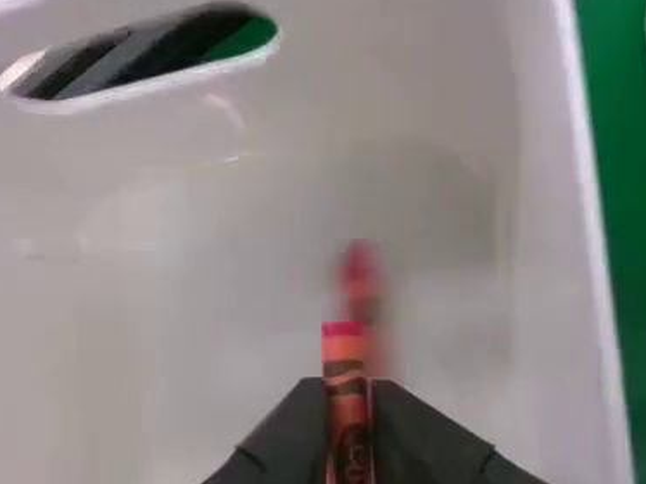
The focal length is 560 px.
Euclidean distance to the orange crayon seen at x=341, y=343 from fingertips = 1.7 centimeters.
the white plastic bin seen at x=107, y=363 side-to-side offset = Left: 6.4 centimeters.
